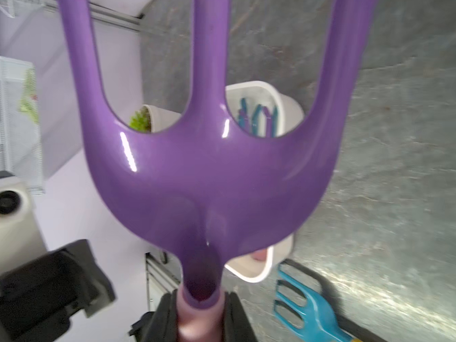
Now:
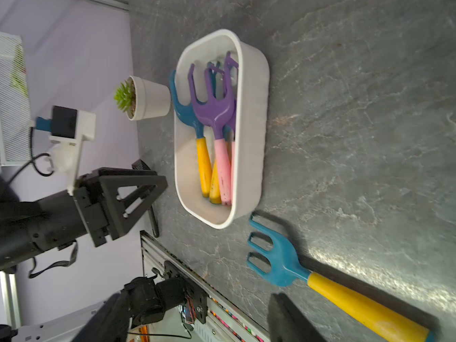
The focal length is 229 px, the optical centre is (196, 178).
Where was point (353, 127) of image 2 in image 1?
[404, 196]
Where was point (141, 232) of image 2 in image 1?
[147, 255]
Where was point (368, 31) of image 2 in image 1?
[423, 101]
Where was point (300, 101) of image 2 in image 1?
[339, 158]
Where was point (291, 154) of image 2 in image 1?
[328, 210]
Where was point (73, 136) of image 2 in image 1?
moved
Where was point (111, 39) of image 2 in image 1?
[121, 60]
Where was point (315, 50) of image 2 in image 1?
[359, 110]
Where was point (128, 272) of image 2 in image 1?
[132, 296]
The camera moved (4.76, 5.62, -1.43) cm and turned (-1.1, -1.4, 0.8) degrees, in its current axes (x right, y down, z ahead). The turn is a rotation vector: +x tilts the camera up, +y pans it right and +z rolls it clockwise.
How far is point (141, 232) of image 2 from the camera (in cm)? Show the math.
Match in image 1: (147, 255)
Lens distortion: small, but non-square pixels can throw off triangulation
Estimated depth ≈ 82.4 cm
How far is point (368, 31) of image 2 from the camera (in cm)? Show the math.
Match in image 1: (423, 101)
Lens distortion: small, but non-square pixels can throw off triangulation
Estimated depth ≈ 21.1 cm
